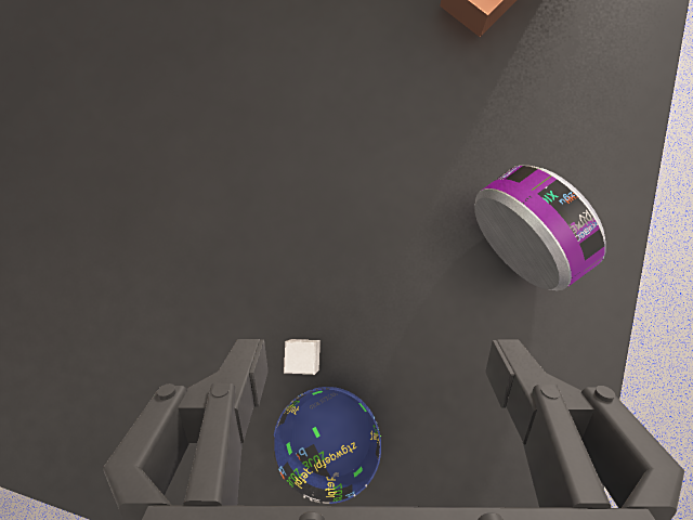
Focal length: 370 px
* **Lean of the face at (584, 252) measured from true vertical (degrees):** 52°
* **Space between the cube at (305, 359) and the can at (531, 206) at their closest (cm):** 15 centimeters
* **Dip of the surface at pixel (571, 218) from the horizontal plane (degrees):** 7°
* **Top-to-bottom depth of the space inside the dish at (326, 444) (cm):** 2 centimeters
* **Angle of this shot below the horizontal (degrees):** 81°
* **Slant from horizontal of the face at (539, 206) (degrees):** 15°
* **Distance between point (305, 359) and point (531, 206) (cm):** 18 centimeters
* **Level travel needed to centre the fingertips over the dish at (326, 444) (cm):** 9 centimeters
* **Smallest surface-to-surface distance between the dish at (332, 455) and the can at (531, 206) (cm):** 15 centimeters
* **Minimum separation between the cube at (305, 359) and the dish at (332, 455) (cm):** 1 centimeter
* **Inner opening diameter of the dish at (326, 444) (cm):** 8 centimeters
